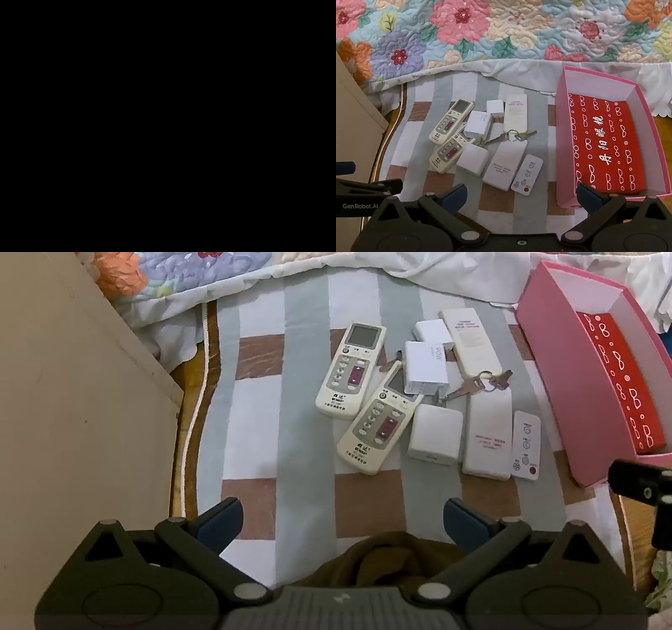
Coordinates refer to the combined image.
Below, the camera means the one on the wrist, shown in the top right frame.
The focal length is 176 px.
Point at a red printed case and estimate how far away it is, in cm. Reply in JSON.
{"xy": [606, 146], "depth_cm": 36.1}
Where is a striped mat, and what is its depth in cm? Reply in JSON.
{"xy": [500, 208], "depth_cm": 32.9}
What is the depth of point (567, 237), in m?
0.055
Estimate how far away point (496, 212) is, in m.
0.325
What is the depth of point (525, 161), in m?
0.370
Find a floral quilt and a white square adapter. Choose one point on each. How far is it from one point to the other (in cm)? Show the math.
Floral quilt: at (524, 29), depth: about 33.9 cm
White square adapter: at (474, 160), depth: about 35.0 cm
Gap in the image plane: about 31.3 cm
Depth gap = 35.0 - 33.9 = 1.1 cm
Distance = sqrt(gap in the image plane^2 + depth gap^2) = sqrt(31.3^2 + 1.1^2) = 31.3 cm
